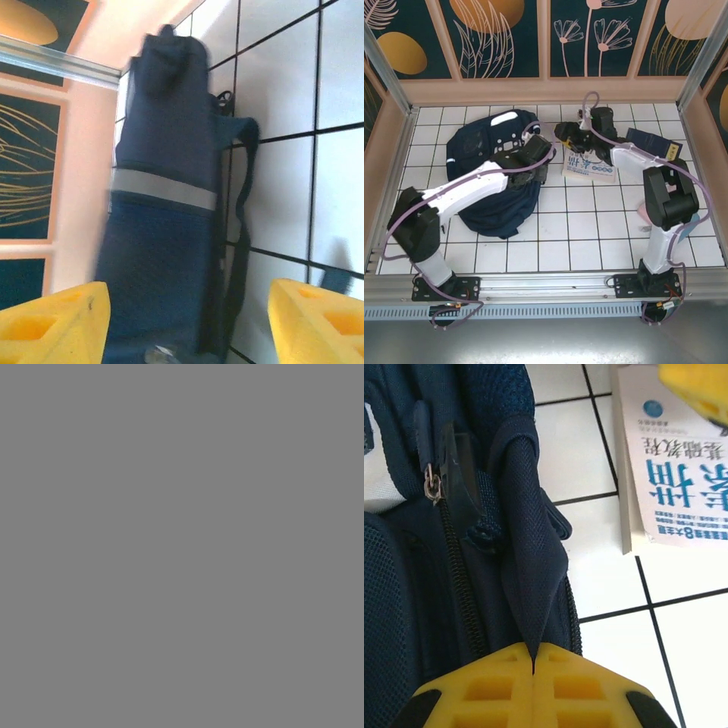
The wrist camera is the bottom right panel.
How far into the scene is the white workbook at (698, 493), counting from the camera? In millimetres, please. 252 mm
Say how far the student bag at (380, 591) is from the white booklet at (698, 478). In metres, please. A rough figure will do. 0.25 m
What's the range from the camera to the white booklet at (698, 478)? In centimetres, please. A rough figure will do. 26 cm
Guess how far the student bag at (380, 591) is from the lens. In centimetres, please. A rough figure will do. 15 cm
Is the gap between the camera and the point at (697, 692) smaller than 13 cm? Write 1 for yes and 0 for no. 0
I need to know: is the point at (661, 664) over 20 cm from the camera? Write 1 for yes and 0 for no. 1
